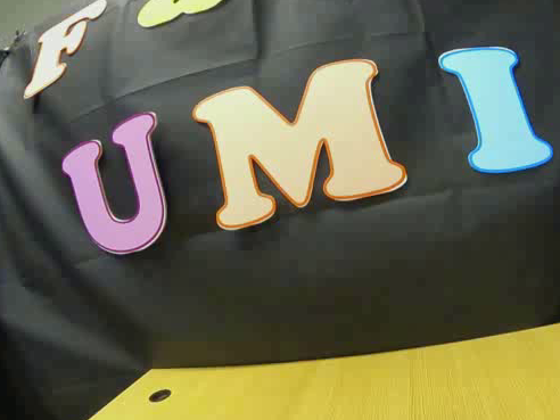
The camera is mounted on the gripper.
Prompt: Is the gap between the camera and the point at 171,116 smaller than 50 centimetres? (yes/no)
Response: no

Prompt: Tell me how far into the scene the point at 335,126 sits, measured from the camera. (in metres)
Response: 0.636 metres

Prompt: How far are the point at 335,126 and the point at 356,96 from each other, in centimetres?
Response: 7.7 centimetres

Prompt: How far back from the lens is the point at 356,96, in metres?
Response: 0.626 metres

